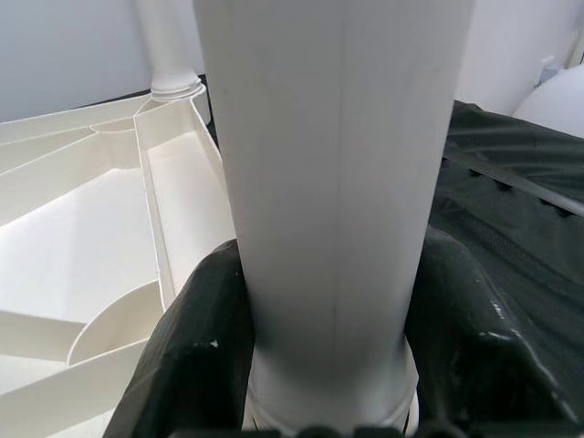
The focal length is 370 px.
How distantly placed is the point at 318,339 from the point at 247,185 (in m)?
0.03

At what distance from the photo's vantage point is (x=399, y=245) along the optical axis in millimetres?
60

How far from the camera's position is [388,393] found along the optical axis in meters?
0.08

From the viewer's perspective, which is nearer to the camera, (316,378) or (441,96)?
(441,96)

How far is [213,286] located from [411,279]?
3.7 centimetres

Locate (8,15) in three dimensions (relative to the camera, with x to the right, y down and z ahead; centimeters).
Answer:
(-27.7, -19.3, 35.6)

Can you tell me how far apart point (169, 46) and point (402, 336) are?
459mm

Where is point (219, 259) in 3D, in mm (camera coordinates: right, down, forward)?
(-15, 9, 75)

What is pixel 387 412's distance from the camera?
0.271 feet

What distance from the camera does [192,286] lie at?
7.0cm

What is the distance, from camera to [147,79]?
0.44 meters

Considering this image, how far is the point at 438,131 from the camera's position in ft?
0.18

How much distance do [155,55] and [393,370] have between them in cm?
45.6

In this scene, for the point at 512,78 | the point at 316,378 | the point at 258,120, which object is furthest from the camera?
the point at 512,78

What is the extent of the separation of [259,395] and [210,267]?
0.04 meters

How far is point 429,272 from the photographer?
67 mm

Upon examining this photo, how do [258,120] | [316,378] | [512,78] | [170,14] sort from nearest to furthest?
[258,120] < [316,378] < [170,14] < [512,78]

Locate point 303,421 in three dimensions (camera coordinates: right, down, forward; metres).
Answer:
(0.002, 0.046, 0.081)

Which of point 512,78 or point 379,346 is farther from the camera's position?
point 512,78

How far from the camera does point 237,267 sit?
0.07 m

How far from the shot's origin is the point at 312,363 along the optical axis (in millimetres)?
73

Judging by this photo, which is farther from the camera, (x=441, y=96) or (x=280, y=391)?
(x=280, y=391)
